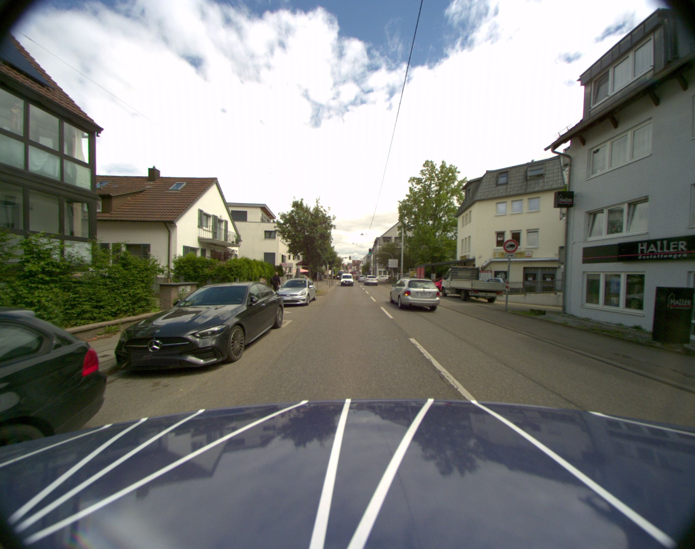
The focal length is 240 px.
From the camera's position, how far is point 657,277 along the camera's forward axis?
7933 mm

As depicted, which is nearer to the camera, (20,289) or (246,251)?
(20,289)

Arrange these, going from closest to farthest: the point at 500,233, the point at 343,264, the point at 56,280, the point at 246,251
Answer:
the point at 56,280 < the point at 500,233 < the point at 246,251 < the point at 343,264

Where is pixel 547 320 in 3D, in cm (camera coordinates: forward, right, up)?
(1002, 818, -177)

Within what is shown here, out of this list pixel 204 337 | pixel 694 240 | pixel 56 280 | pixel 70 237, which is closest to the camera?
pixel 204 337

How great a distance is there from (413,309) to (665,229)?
8.29 meters

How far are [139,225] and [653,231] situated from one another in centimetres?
2430

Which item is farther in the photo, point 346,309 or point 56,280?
point 346,309

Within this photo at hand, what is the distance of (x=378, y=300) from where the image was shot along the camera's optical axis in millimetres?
15766

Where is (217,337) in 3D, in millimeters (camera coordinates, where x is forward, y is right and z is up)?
(4148, -2237, -1020)

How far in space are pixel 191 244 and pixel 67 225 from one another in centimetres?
758

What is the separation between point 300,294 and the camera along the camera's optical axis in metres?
12.5

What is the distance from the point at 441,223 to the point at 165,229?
3479 cm

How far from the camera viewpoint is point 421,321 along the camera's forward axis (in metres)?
9.06

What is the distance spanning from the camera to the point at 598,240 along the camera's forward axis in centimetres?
993

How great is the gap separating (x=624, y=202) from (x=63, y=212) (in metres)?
19.8

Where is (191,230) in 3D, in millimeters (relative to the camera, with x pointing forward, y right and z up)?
(16680, -10748, 3180)

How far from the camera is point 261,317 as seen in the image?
5.93 meters

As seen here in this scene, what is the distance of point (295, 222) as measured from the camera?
17476 mm

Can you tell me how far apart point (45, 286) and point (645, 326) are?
1680 centimetres

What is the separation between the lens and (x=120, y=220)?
1486 centimetres

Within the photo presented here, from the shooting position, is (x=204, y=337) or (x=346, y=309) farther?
(x=346, y=309)

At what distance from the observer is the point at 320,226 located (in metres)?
17.5
